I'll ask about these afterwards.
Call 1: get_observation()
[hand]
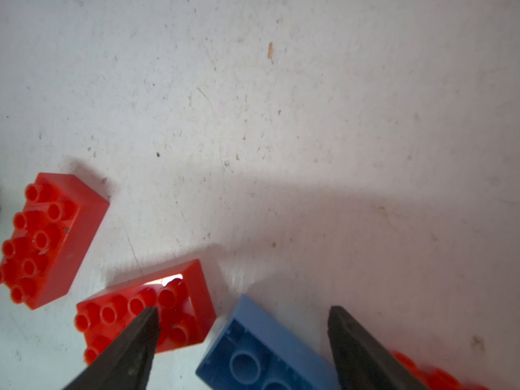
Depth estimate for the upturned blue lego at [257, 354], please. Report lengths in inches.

The depth of the upturned blue lego at [257, 354] is 3.6 inches.

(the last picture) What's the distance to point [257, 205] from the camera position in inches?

The distance from the camera to point [257, 205] comes out to 4.3 inches.

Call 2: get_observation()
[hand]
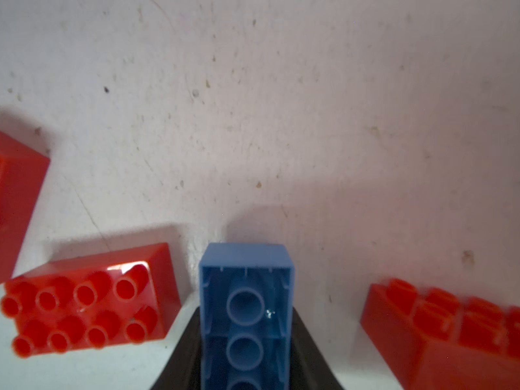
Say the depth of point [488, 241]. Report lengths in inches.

The range from the camera to point [488, 241] is 3.9 inches.

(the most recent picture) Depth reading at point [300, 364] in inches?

By my estimate, point [300, 364] is 2.6 inches from the camera.

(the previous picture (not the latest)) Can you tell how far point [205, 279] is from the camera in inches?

Measured from the camera, point [205, 279] is 4.5 inches away.

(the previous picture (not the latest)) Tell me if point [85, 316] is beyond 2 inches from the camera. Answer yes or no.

yes

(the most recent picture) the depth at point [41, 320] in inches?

The estimated depth of point [41, 320] from the camera is 3.3 inches.

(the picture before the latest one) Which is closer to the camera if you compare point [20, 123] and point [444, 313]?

Point [20, 123] and point [444, 313] differ in depth, and the closer of them is point [444, 313].

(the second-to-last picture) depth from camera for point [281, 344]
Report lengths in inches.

Point [281, 344] is at a depth of 3.8 inches.

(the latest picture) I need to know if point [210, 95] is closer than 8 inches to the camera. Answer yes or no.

yes

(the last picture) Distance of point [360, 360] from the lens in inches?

Measured from the camera, point [360, 360] is 4.2 inches away.

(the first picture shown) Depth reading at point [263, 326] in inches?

Along the camera's viewing axis, point [263, 326] is 3.9 inches out.

